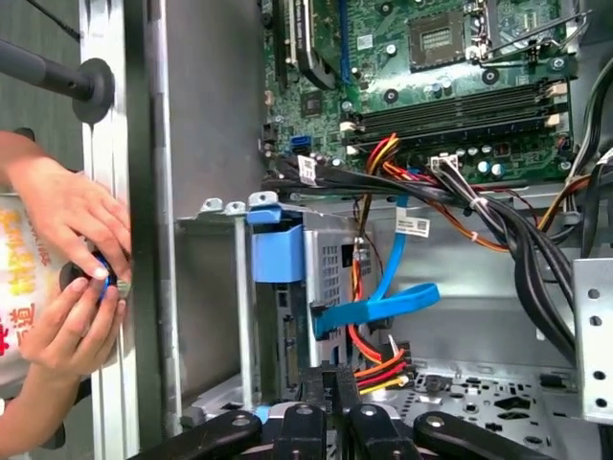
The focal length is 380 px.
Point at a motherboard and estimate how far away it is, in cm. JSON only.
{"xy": [465, 77], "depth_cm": 29.0}
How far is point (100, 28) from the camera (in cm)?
48.9
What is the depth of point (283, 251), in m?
0.20
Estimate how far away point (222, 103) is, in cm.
30.4
